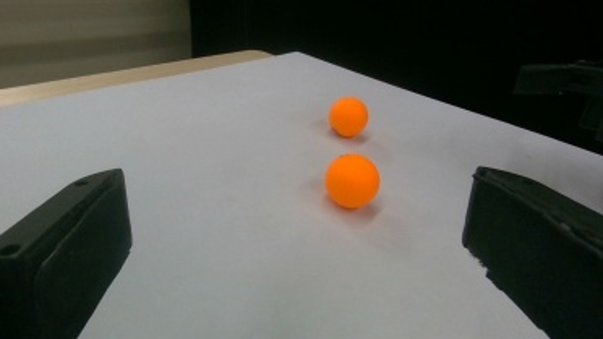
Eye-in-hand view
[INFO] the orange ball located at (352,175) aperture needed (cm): 3.6
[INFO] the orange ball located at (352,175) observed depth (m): 0.247
